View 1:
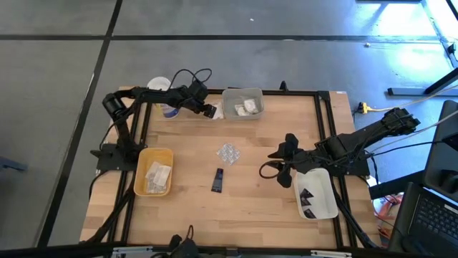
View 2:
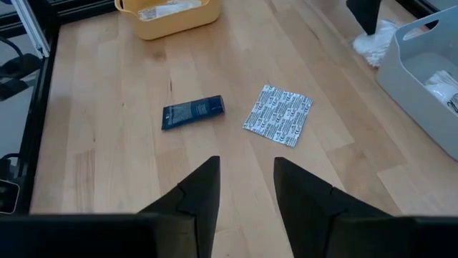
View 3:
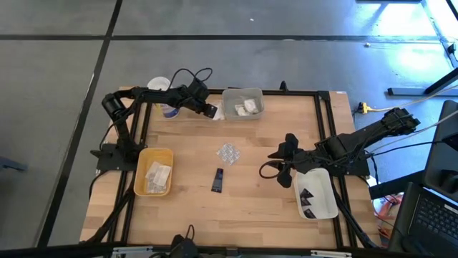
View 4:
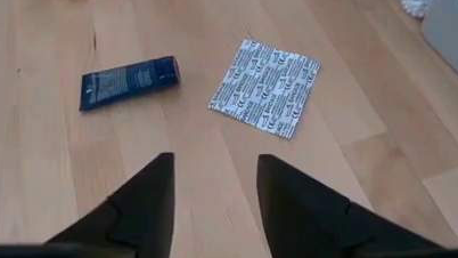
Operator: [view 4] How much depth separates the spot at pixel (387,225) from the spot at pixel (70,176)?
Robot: 25.3 centimetres
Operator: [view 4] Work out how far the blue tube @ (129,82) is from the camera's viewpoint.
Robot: 34.8 centimetres
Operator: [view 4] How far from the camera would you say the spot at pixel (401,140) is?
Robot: 34.2 centimetres
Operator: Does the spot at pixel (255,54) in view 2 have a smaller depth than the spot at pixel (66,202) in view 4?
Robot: no
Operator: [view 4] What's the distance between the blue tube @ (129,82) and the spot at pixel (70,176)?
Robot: 10.2 centimetres
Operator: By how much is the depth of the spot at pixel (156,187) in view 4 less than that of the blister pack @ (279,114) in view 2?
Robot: 28.1 centimetres
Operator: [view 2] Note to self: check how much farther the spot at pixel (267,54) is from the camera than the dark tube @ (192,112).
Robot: 7.1 centimetres
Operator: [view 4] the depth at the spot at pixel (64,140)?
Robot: 33.9 centimetres
